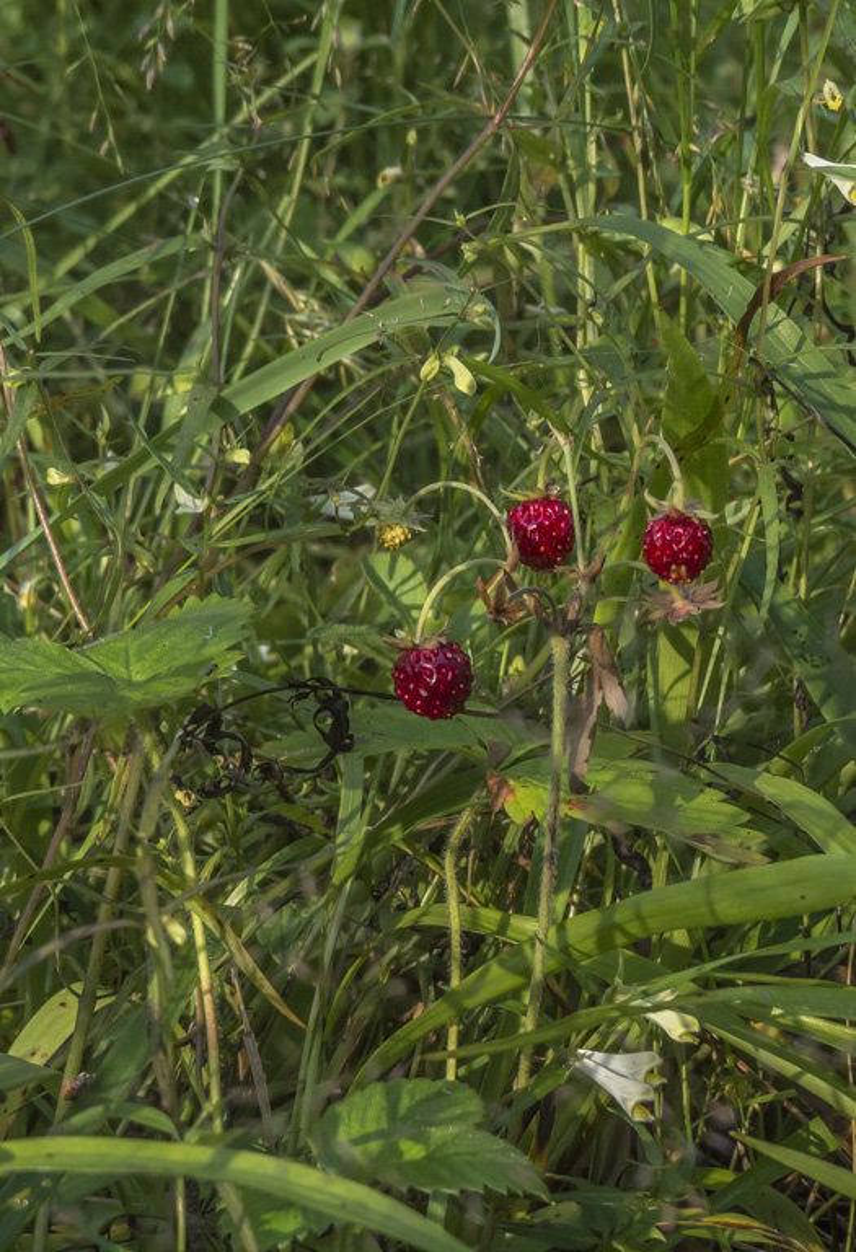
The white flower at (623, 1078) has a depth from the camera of 30 centimetres.
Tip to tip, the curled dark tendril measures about 4 centimetres.
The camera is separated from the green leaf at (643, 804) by 31 centimetres.
